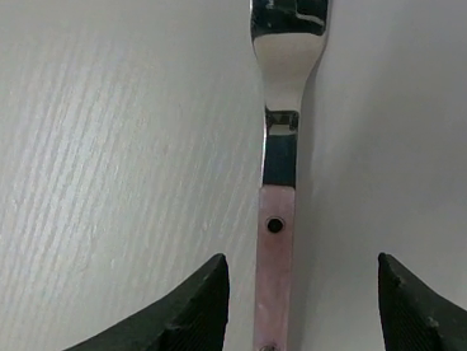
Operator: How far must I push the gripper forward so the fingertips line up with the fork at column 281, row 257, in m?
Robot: Roughly 0.007 meters
